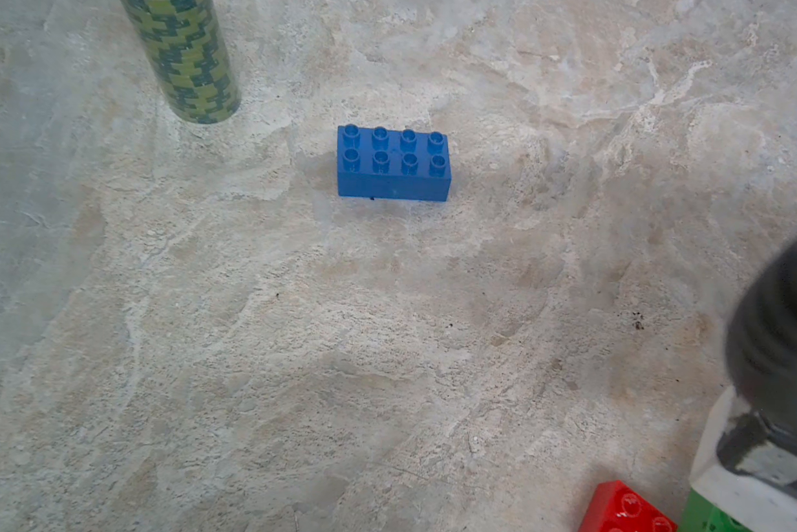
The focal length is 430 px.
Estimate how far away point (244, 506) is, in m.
0.178
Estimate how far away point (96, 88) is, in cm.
24.2
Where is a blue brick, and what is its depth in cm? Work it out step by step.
Location: (391, 166)
Endpoints: (337, 160), (449, 165)
Size in pixels = sqrt((449 - 337)^2 + (165 - 160)^2) = 112 px
Actual size ≈ 6.0 cm
Distance from the camera = focal length * actual size / size in pixels = 430 * 6.0 / 112 = 23.0 cm
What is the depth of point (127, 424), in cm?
18.1
